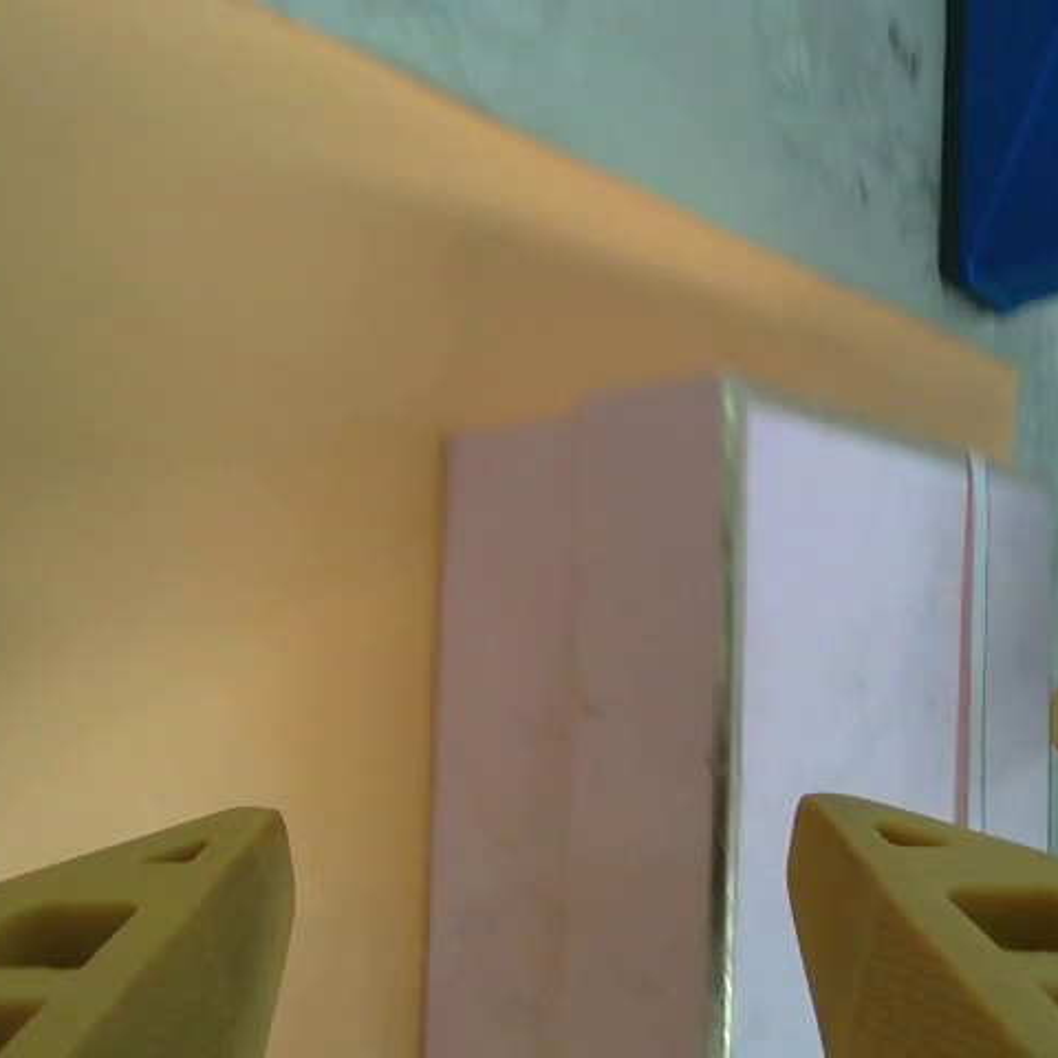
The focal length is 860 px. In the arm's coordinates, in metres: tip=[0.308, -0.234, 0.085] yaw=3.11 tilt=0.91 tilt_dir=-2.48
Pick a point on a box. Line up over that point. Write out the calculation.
Box: at (713, 730)
Spot straight below the gripper: (243, 749)
Offset right in the picture ~ 0.036 m
Offset up in the picture ~ 0.008 m
Picture right, in the arm's axes = (cos(yaw), sin(yaw)) = (cos(3.11), sin(3.11)) = (-1.000, 0.032)
Picture up, in the arm's axes = (-sin(yaw), cos(yaw)) = (-0.032, -1.000)
Move = offset right * picture right + offset up * picture up = 0.036 * (-1.000, 0.032) + 0.008 * (-0.032, -1.000) = (-0.036, -0.007) m
Goal = tip + move = (0.308, -0.234) + (-0.036, -0.007) = (0.272, -0.241) m
Distance to move = sqrt((-0.036)**2 + (-0.007)**2) = 0.037 m
Lined up already (within 0.02 m)? 0.037 >= 0.02, so no
